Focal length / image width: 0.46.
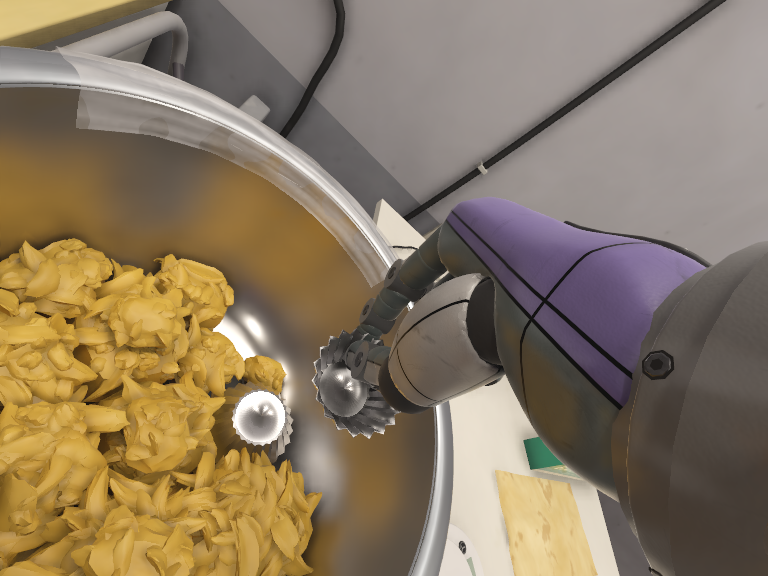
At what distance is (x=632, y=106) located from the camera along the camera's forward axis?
751 mm

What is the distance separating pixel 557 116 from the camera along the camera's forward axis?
30.01 inches

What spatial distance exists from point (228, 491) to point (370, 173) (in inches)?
32.58

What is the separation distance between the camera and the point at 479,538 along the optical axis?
0.52 meters

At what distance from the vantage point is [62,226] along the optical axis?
0.731 ft

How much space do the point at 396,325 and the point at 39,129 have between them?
247 millimetres

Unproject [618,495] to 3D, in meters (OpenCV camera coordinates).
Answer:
(0.035, 0.031, 0.056)

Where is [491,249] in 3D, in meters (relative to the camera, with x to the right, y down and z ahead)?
(0.028, -0.010, 0.095)

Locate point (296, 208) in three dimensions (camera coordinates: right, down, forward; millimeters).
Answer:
(-71, -65, 300)

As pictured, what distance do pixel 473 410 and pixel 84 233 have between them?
60.4 centimetres

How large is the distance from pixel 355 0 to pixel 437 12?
15.3 cm

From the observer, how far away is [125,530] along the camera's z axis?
0.15 metres

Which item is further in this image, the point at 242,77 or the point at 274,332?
the point at 242,77

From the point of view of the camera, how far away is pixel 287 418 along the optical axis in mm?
272

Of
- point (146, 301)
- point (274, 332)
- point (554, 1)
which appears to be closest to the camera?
point (146, 301)

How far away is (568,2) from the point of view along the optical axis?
0.65 meters

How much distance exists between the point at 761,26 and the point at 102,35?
3.475 ft

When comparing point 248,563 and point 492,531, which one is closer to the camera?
point 248,563

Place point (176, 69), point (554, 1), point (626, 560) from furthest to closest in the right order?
point (626, 560) → point (176, 69) → point (554, 1)

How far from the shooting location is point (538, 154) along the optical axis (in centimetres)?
84.2

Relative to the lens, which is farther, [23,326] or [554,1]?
[554,1]

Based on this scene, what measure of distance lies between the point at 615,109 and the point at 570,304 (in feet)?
2.96

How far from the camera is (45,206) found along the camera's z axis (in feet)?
0.68
